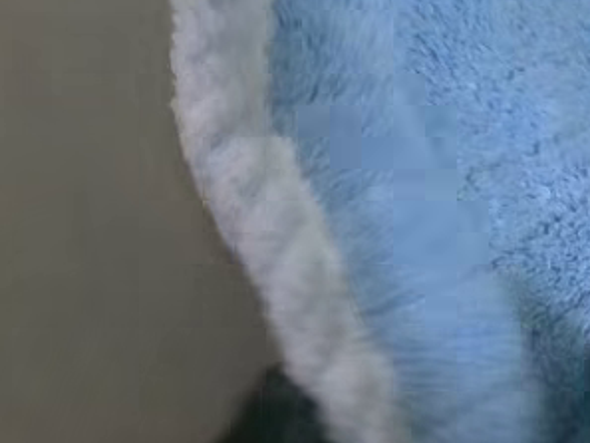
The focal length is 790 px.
the spot at pixel column 390, row 193 camera distance: 93 mm.
camera-to-spot at pixel column 432, row 366 distance: 81 mm.
spatial distance the spot at pixel column 306, row 384 to the spot at pixel column 318, row 177: 25 mm.
distance from camera to the spot at pixel column 90, row 86: 96 mm.
the spot at pixel column 223, row 173 observed depth: 88 mm.
3D dist the spot at pixel column 90, row 86 to the spot at pixel column 432, row 366: 51 mm.
